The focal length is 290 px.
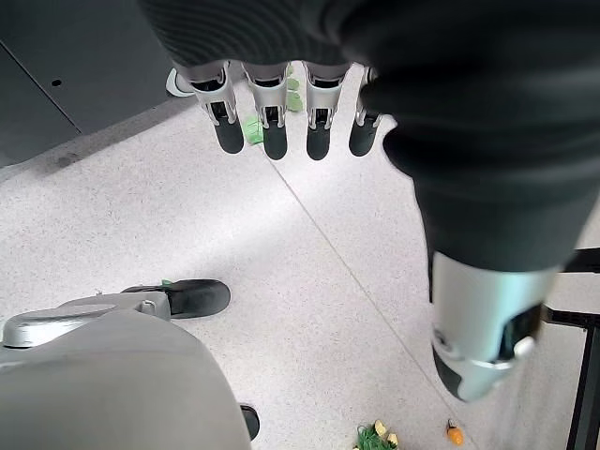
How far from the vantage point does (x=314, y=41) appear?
2.73 inches

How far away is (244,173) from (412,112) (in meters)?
0.591

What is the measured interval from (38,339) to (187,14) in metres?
0.269

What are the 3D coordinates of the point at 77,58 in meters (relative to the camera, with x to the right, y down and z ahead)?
(-0.276, -0.221, 0.352)

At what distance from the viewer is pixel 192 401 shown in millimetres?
122

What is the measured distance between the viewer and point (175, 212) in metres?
0.557

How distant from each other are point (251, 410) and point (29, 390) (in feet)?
1.604

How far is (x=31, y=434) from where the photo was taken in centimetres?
8.7

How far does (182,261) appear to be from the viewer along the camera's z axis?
0.543 m

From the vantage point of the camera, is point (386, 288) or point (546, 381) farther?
point (546, 381)

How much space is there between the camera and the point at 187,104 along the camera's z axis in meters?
0.608

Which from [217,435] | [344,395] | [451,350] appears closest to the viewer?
[451,350]

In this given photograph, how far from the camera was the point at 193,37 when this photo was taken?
0.076m

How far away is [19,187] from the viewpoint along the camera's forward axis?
19.28 inches

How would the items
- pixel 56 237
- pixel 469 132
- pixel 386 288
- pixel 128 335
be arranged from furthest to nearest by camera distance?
1. pixel 386 288
2. pixel 56 237
3. pixel 128 335
4. pixel 469 132

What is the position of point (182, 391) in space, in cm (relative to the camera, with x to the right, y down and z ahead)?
(-5.2, 6.3, 12.4)

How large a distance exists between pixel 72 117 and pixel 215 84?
0.445 m

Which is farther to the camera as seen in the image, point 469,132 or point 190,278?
point 190,278

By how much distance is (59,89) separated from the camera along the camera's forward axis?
1.229 ft

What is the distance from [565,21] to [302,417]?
0.629 metres

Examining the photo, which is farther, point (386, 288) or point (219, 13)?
point (386, 288)

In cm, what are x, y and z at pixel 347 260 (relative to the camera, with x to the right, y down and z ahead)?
(9.0, 4.0, 64.6)

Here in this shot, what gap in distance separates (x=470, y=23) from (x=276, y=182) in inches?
23.85
